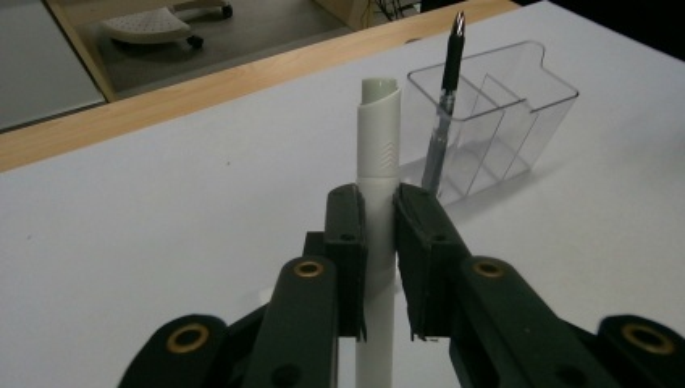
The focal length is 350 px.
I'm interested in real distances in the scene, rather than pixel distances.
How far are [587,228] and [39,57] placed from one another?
1454mm

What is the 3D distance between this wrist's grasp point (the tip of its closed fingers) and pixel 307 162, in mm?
229

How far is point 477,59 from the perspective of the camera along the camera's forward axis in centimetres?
27.6

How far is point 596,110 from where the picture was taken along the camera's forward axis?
1.312 feet

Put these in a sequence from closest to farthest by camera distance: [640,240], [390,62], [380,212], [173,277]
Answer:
[380,212] → [173,277] → [640,240] → [390,62]

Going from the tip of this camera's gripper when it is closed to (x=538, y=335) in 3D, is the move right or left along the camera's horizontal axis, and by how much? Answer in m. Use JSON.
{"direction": "right", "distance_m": 0.021}

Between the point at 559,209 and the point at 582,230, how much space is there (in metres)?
0.024

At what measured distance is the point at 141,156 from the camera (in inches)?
13.23

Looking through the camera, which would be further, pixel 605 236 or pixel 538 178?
pixel 538 178

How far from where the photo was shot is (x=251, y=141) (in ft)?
1.156

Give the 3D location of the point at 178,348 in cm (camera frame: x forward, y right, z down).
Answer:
(5.5, -2.6, 2.4)

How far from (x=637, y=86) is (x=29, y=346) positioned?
645 mm

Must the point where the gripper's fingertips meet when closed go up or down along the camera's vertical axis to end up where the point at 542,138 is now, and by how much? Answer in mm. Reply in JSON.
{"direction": "up", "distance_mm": 54}

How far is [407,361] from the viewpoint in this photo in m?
0.225

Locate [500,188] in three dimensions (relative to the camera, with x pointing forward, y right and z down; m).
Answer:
(0.321, 0.144, -0.005)

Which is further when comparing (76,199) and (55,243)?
(76,199)

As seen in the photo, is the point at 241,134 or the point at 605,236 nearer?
the point at 605,236

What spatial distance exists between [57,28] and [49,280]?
118.1 cm

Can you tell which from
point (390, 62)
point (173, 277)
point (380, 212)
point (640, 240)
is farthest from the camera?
point (390, 62)

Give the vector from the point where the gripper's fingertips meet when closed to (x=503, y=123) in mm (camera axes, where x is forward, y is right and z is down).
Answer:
(133, 104, -57)

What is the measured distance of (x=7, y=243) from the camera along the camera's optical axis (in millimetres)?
272

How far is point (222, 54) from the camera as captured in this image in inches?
62.59

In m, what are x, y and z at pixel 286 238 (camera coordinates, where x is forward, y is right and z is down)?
(0.282, -0.045, 0.035)

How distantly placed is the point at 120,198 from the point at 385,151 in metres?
0.290

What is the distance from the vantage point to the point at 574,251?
28.0 cm

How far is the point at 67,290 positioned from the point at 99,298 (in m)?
0.026

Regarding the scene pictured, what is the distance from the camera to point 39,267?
0.852ft
